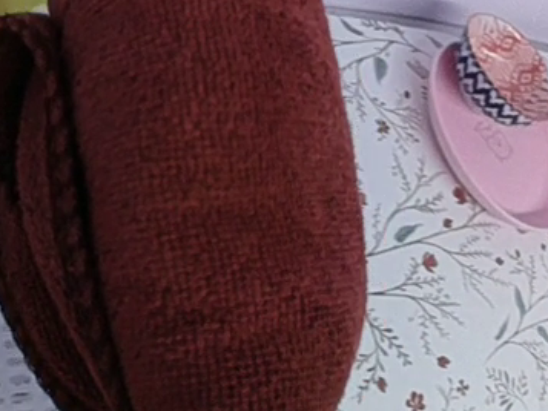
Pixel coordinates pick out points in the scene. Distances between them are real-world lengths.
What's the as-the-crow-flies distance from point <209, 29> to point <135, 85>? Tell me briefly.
Somewhere around 0.013 metres.

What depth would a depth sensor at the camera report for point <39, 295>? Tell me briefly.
About 0.089 metres from the camera.

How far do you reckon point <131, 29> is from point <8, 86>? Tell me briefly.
That's roughly 0.033 metres.

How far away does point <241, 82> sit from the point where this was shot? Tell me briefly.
0.069 metres, roughly.

